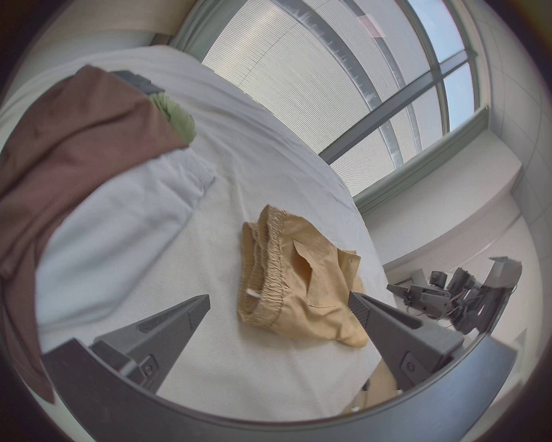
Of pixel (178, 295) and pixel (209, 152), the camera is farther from pixel (209, 152).
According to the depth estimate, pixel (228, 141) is 32.9cm from the camera.
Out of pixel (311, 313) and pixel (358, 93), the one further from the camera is pixel (358, 93).
